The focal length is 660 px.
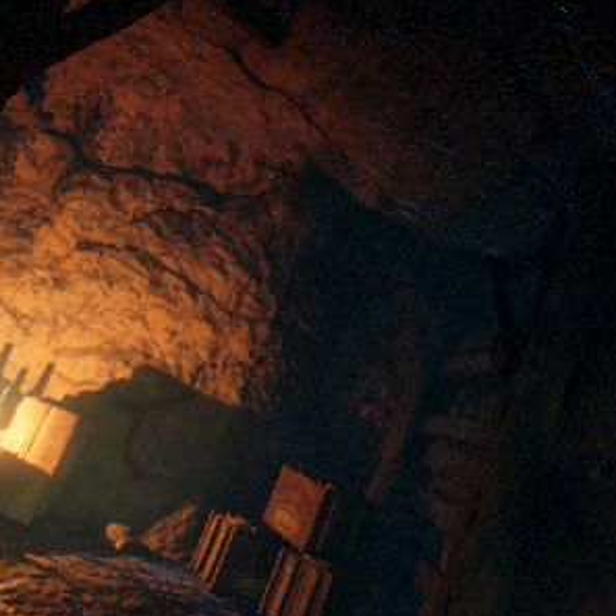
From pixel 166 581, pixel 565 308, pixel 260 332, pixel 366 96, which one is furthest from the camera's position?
pixel 260 332

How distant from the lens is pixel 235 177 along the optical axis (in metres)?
8.33

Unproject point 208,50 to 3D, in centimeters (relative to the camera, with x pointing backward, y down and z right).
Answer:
(-596, -234, -87)

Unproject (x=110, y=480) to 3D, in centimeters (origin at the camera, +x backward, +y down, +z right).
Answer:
(-802, 181, -207)

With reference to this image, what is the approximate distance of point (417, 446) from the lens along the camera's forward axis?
843 centimetres

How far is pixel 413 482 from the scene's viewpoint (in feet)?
27.4

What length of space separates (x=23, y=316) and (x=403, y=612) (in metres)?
5.45

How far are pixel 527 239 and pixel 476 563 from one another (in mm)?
3990

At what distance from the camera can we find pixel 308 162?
785cm

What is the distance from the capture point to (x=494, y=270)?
6481 mm

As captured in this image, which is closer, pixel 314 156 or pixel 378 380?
pixel 314 156

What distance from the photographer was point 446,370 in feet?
25.9

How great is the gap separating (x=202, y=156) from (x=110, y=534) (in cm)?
421

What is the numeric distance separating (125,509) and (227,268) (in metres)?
2.79

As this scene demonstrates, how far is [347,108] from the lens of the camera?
5.88m

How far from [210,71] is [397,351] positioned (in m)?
4.22

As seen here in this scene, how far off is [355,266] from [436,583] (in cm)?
410

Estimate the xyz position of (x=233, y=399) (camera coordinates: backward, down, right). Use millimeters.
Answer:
(-8129, 1001, -795)

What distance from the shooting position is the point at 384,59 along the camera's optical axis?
479cm

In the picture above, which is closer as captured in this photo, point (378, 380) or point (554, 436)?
point (554, 436)

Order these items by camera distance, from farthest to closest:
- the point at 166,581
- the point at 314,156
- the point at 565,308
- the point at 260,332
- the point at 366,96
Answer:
the point at 260,332, the point at 314,156, the point at 166,581, the point at 366,96, the point at 565,308

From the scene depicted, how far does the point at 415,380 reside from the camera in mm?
8235
